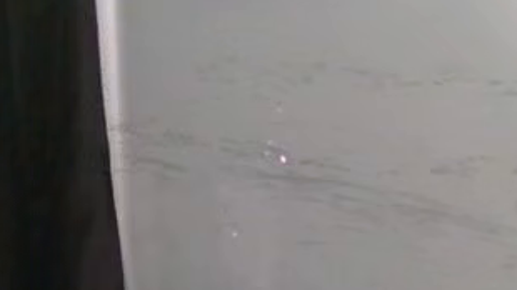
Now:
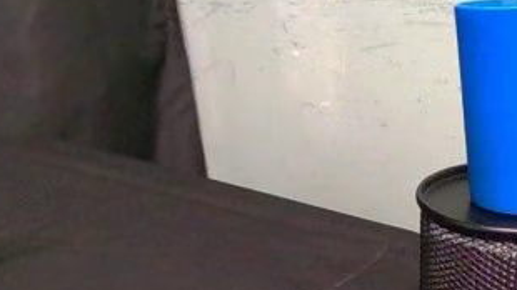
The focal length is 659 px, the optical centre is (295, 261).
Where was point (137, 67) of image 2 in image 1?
[78, 229]
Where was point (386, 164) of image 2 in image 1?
out of view
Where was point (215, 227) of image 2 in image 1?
out of view
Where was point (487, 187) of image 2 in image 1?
out of view
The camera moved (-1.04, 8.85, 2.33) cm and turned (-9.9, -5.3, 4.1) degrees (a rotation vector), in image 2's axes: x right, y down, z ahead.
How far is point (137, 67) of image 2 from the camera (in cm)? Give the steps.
Same point in image 1: (78, 229)
Lens distortion: small
Corrected for the turn = (78, 229) rotated by (9.9, 5.3, -4.1) degrees = (134, 129)
Shift in y = 129 - 67 = 62 px
Pixels from centre = 129 - 261 = -132 px
Depth = (focal length · move down - pixels from centre · move ahead) / shift = (659 · 8.85 - (-132) · 2.33) / 62 = (5832.15 - (-307.56)) / 62 = 6139.71 / 62 = 99.0 cm
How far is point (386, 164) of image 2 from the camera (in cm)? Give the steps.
Same point in image 1: out of view, so can't triangulate
Depth ≈ 85.7 cm
